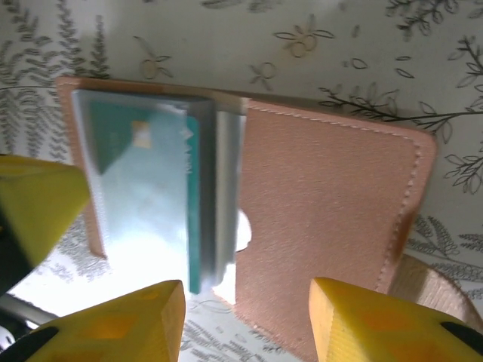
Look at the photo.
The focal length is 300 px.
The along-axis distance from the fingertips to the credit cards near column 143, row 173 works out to 0.045 meters.
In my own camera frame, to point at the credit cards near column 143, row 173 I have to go up.
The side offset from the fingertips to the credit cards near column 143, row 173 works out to 0.043 meters left.
